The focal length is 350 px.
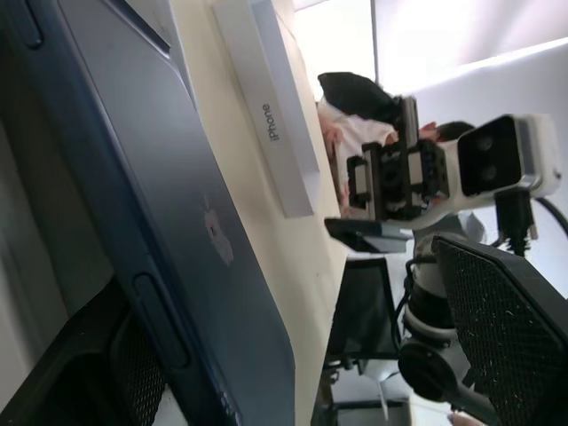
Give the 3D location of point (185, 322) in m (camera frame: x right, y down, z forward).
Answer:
(-0.018, 0.019, 0.063)

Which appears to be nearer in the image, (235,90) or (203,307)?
(203,307)

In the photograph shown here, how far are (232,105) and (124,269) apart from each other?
27.4 cm

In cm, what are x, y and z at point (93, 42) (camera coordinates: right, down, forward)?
(-3.8, -3.5, 6.9)

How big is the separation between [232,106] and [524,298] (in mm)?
287

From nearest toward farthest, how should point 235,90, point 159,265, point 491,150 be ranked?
point 159,265
point 491,150
point 235,90

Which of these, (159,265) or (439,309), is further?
(439,309)

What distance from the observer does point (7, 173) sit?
0.262 feet

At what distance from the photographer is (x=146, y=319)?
0.061m

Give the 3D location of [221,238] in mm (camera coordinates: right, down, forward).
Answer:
(-19, 7, 105)

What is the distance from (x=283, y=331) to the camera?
168 mm

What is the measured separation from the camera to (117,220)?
6.0 centimetres

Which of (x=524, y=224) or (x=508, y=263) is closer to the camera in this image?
(x=508, y=263)

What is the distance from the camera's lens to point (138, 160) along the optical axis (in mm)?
68

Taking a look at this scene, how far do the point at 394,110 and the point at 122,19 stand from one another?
0.168 meters

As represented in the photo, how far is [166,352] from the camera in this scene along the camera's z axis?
62 millimetres

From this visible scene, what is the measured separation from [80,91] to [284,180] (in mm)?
312

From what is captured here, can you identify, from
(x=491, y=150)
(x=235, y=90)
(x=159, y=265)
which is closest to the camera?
(x=159, y=265)

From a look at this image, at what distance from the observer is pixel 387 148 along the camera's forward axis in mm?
232

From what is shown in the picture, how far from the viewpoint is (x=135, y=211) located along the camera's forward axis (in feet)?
0.199

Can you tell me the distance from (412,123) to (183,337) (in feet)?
0.653

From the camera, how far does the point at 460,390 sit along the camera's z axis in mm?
323

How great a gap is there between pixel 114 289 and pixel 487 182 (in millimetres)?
202
